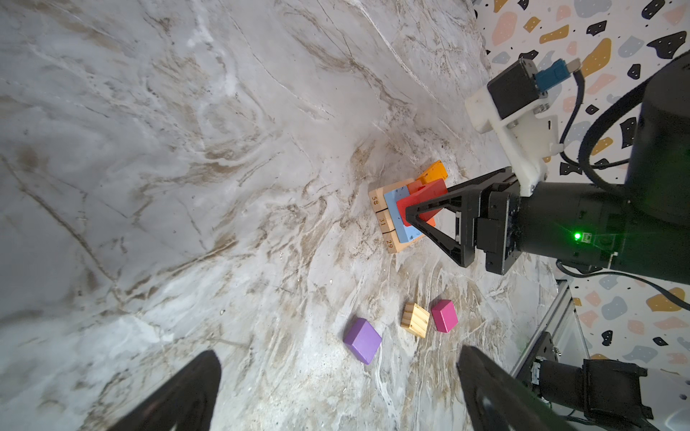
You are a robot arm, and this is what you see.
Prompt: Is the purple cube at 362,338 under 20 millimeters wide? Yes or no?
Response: no

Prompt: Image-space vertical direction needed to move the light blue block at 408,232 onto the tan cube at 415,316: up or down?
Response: down

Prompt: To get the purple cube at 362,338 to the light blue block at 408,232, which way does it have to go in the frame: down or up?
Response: up

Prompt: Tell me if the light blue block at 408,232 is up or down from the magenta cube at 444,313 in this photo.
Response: up

